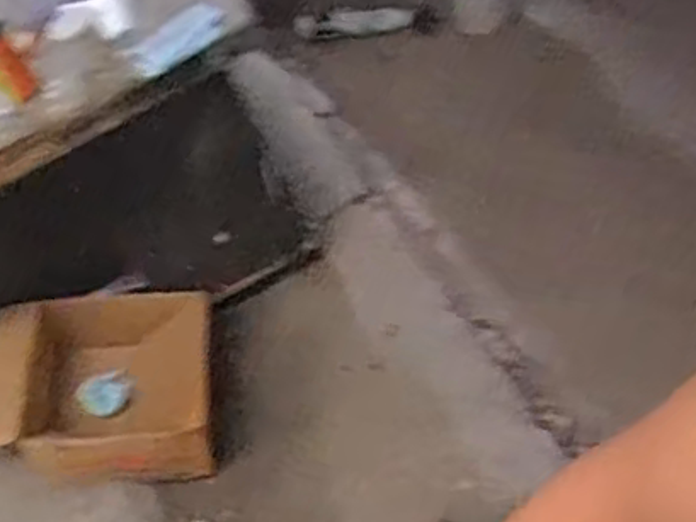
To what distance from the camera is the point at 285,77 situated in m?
2.199

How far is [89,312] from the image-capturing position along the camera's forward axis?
182.3 cm

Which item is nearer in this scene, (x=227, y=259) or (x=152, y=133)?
(x=152, y=133)

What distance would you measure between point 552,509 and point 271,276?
159.2 centimetres

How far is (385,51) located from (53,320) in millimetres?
986

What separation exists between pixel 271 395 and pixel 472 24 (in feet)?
3.112

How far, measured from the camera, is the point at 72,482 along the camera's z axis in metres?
1.681

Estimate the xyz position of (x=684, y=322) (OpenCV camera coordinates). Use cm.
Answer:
(63.4, 11.6, 183.8)

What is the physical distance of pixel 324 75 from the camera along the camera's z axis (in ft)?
7.269

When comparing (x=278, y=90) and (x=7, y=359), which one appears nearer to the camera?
(x=7, y=359)

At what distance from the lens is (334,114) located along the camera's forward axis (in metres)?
2.262

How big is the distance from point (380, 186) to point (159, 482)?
0.772 metres

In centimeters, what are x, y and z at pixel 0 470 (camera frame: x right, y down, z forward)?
(-62.6, 37.8, 168.4)

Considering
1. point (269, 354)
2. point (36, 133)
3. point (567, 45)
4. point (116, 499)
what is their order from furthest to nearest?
point (567, 45)
point (269, 354)
point (116, 499)
point (36, 133)

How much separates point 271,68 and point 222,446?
860 mm

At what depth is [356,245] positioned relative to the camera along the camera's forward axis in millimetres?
1966

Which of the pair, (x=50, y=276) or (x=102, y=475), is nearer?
(x=102, y=475)

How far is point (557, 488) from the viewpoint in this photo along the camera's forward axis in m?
0.464

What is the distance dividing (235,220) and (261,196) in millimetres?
75

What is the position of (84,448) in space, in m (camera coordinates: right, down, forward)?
(-0.456, 0.324, 1.625)

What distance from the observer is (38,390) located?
5.344 ft

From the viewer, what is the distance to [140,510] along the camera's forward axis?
1.682 meters

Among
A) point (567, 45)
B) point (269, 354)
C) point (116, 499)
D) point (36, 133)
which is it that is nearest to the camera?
point (36, 133)
